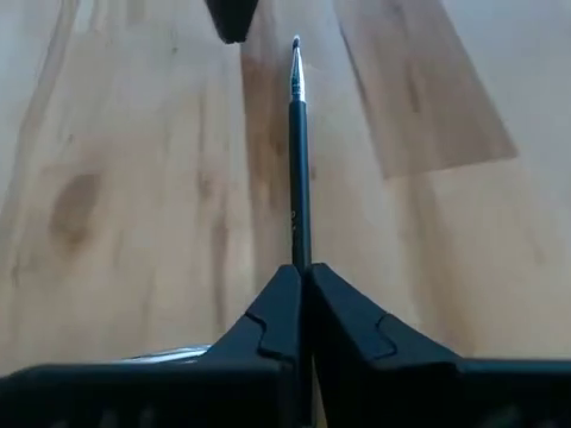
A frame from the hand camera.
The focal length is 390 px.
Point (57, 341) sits 10.8 centimetres from the camera.
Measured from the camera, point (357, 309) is 7.7 centimetres away.
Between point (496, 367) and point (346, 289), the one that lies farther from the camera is point (346, 289).
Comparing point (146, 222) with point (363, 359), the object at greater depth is point (146, 222).
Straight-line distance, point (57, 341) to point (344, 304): 8.5 centimetres.
